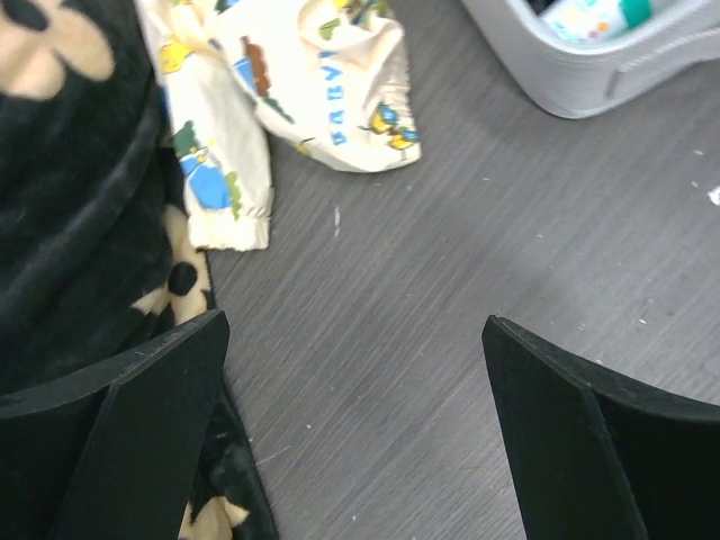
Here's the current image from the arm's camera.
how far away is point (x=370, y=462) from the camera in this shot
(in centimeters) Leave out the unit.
32.1

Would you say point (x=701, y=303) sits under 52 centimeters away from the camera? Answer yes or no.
Yes

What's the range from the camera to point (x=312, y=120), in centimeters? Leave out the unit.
29.5

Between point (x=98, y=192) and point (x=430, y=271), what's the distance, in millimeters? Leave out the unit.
225

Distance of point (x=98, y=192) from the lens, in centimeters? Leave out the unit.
28.0

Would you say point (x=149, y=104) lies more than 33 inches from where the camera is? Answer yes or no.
No

